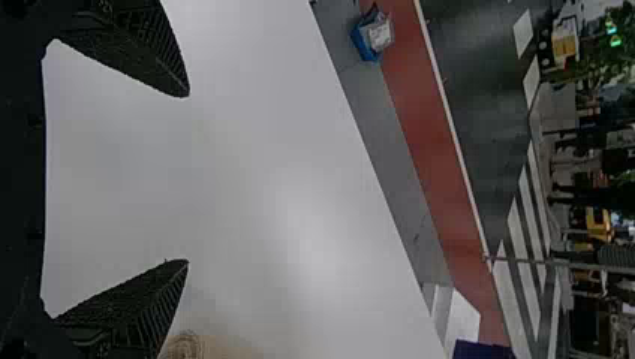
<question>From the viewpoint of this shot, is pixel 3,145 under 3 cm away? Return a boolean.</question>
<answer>False</answer>
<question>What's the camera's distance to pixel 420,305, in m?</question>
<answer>Its depth is about 0.553 m.</answer>
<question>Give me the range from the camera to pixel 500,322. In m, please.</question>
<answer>Roughly 3.469 m.</answer>
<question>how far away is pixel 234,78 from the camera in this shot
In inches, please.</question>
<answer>Around 12.3 in.</answer>
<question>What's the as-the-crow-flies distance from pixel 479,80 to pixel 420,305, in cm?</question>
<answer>approx 360.7 cm</answer>
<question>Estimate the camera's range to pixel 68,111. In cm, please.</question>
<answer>About 21.6 cm from the camera.</answer>
